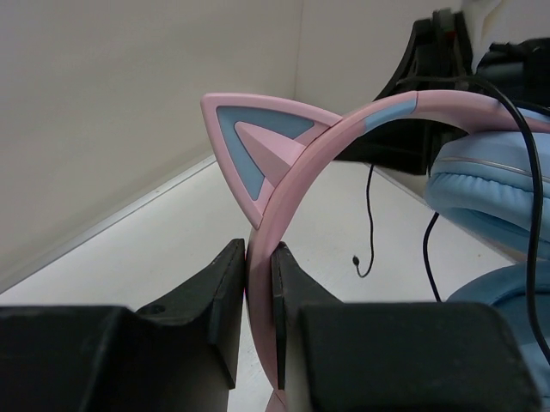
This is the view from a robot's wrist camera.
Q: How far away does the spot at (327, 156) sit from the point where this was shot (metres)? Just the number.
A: 0.130
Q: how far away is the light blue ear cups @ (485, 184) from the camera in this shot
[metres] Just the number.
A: 0.141
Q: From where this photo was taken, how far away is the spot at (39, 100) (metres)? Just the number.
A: 0.475
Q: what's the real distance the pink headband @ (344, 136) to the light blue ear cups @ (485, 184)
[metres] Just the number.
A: 0.067
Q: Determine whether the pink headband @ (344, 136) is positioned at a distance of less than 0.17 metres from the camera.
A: Yep.
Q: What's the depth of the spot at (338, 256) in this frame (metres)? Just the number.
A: 0.650
